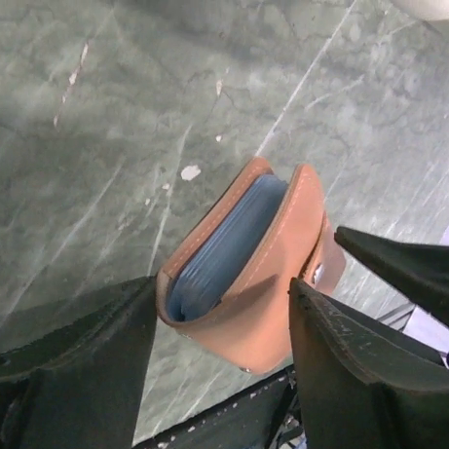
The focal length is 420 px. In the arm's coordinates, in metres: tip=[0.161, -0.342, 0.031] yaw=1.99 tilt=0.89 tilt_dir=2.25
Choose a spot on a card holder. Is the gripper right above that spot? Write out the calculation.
Card holder: at (254, 282)
Spot straight below the gripper: (220, 285)
Gap right in the picture: about 0.008 m
Gap up in the picture: about 0.002 m
Picture right, in the arm's axes = (cos(yaw), sin(yaw)) = (cos(1.99), sin(1.99)) = (-0.407, 0.913)
Picture up, in the arm's axes = (-sin(yaw), cos(yaw)) = (-0.913, -0.407)
Move = gap right * picture right + gap up * picture up = 0.008 * (-0.407, 0.913) + 0.002 * (-0.913, -0.407) = (-0.005, 0.006) m
Target = tip + move = (0.161, -0.342) + (-0.005, 0.006) = (0.156, -0.336) m
Length of the move = sqrt((-0.005)^2 + 0.006^2) = 0.008 m
Lined up (within 0.02 m)? 0.008 < 0.02, so yes
